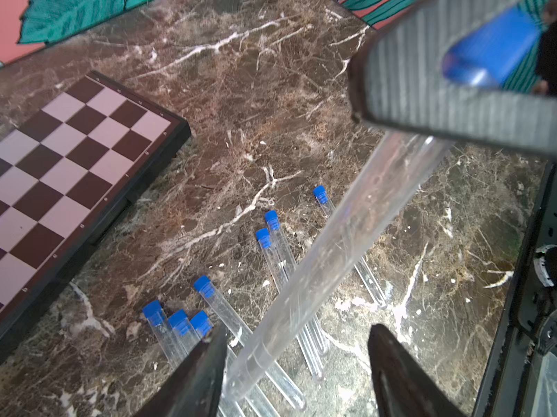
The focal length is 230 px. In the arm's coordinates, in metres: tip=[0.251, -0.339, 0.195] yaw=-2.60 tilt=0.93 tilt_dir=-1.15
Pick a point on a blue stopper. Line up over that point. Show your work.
Blue stopper: at (201, 323)
Spot straight below the gripper: (269, 326)
Offset right in the picture ≈ -0.069 m
Offset up in the picture ≈ 0.003 m
Picture right, in the arm's axes = (cos(yaw), sin(yaw)) = (cos(-2.60), sin(-2.60)) = (-0.857, -0.516)
Picture up, in the arm's axes = (-sin(yaw), cos(yaw)) = (0.516, -0.857)
Move = offset right × picture right + offset up × picture up = -0.069 × (-0.857, -0.516) + 0.003 × (0.516, -0.857) = (0.061, 0.033) m
Goal = tip + move = (0.251, -0.339) + (0.061, 0.033) = (0.312, -0.306) m
Length of the move = √(0.061² + 0.033²) = 0.069 m
Lined up before moving (within 0.02 m)? 0.069 ≥ 0.02, so no
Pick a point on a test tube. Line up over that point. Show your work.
Test tube: at (234, 322)
Spot straight below the gripper: (269, 326)
Offset right in the picture ≈ -0.038 m
Offset up in the picture ≈ 0.004 m
Picture right, in the arm's axes = (cos(yaw), sin(yaw)) = (cos(-2.60), sin(-2.60)) = (-0.857, -0.516)
Picture up, in the arm's axes = (-sin(yaw), cos(yaw)) = (0.516, -0.857)
Move = offset right × picture right + offset up × picture up = -0.038 × (-0.857, -0.516) + 0.004 × (0.516, -0.857) = (0.035, 0.016) m
Goal = tip + move = (0.251, -0.339) + (0.035, 0.016) = (0.286, -0.323) m
Length of the move = √(0.035² + 0.016²) = 0.038 m
Lined up before moving (within 0.02 m)? 0.038 ≥ 0.02, so no
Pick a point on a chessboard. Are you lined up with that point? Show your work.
Chessboard: at (53, 184)
Spot straight below the gripper: (269, 326)
Offset right in the picture ≈ -0.234 m
Offset up in the picture ≈ 0.127 m
Picture right, in the arm's axes = (cos(yaw), sin(yaw)) = (cos(-2.60), sin(-2.60)) = (-0.857, -0.516)
Picture up, in the arm's axes = (-sin(yaw), cos(yaw)) = (0.516, -0.857)
Move = offset right × picture right + offset up × picture up = -0.234 × (-0.857, -0.516) + 0.127 × (0.516, -0.857) = (0.266, 0.012) m
Goal = tip + move = (0.251, -0.339) + (0.266, 0.012) = (0.517, -0.327) m
Length of the move = √(0.266² + 0.012²) = 0.266 m
Lined up (within 0.02 m)? 0.266 ≥ 0.02, so no
